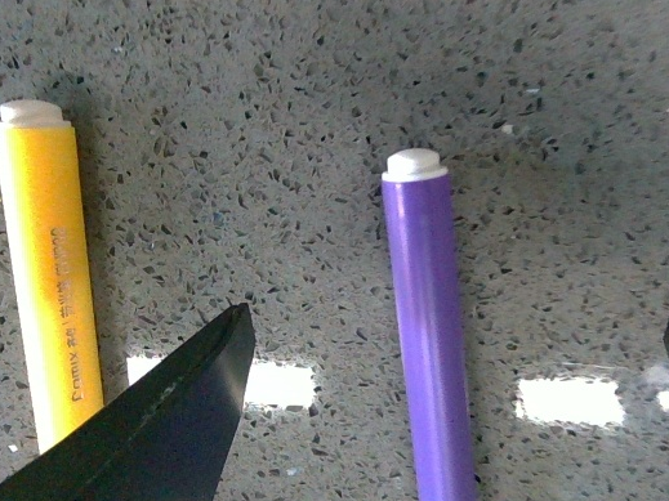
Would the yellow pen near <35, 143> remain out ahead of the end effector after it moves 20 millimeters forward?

Yes.

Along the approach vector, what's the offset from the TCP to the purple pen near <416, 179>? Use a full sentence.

Along the tool axis, the purple pen near <416, 179> sits beyond the tool tip by 2.5 centimeters.

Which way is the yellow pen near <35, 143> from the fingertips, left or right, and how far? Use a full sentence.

Seen from the wrist camera, the yellow pen near <35, 143> is offset from the fingertips by 9.4 centimeters left.

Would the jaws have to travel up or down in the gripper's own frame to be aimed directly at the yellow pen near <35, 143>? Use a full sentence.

In the tool frame, the vertical direction toward the yellow pen near <35, 143> is up.

